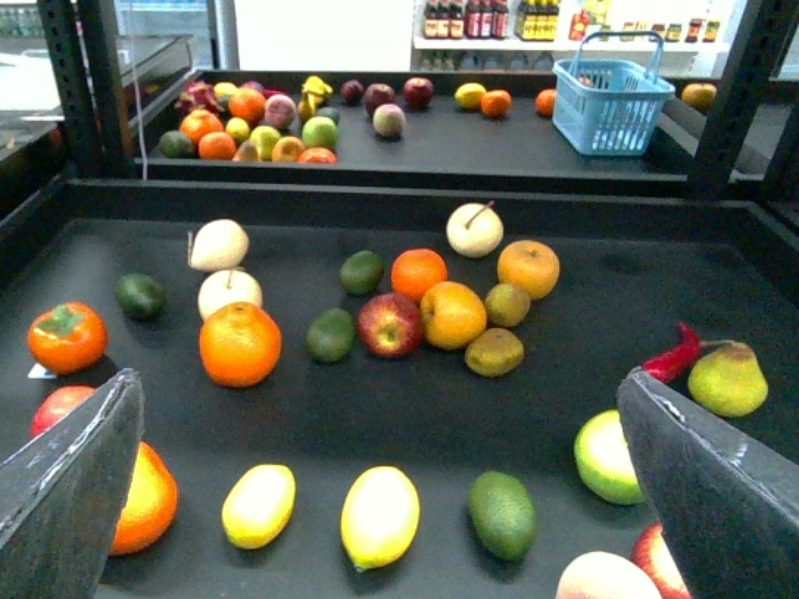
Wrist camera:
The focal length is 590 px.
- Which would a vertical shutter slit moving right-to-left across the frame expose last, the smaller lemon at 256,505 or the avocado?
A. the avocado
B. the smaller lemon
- B.
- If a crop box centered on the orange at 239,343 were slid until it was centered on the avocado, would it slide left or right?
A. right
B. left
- A.
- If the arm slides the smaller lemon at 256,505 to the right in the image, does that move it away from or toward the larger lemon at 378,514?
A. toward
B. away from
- A.
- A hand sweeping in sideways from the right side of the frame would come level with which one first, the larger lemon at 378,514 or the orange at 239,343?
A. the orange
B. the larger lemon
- B.
